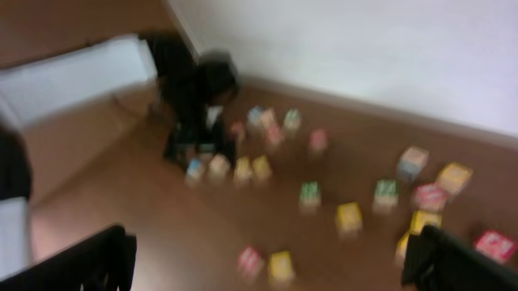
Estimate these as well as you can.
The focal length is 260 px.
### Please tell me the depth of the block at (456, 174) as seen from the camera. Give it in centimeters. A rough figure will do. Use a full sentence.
Along the camera's viewing axis, the block at (456, 174) is 43 cm out.

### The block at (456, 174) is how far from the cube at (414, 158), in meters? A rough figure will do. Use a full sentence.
distance from the cube at (414, 158) to the block at (456, 174) is roughly 0.07 m

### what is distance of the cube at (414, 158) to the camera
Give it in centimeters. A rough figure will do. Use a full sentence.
In this image, the depth of the cube at (414, 158) is roughly 48 cm.

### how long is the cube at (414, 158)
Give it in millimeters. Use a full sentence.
The overall length of the cube at (414, 158) works out to 65 mm.

